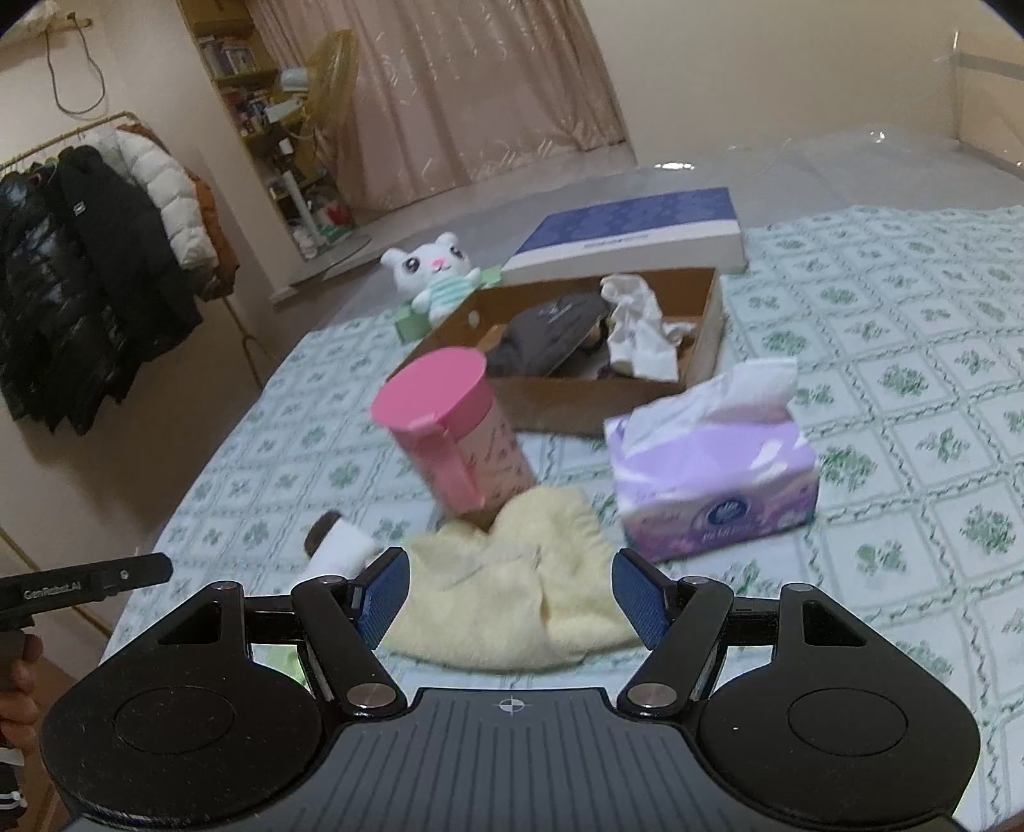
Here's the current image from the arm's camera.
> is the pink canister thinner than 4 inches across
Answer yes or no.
Yes.
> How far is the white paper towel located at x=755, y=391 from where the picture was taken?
~10.9 inches.
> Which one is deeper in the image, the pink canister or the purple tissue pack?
The pink canister.
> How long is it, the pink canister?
~5.2 inches.
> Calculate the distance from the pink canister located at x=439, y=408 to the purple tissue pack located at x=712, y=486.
~7.2 inches.
